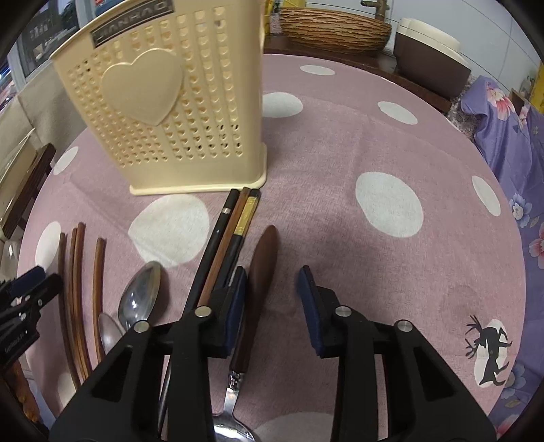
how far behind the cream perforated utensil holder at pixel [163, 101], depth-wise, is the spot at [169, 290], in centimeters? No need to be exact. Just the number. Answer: 3
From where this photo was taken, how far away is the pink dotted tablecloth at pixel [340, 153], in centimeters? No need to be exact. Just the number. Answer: 19
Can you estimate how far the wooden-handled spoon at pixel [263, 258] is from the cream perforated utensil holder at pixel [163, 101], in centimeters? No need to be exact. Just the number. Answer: 11
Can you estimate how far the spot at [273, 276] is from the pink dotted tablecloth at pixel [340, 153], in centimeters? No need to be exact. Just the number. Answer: 13
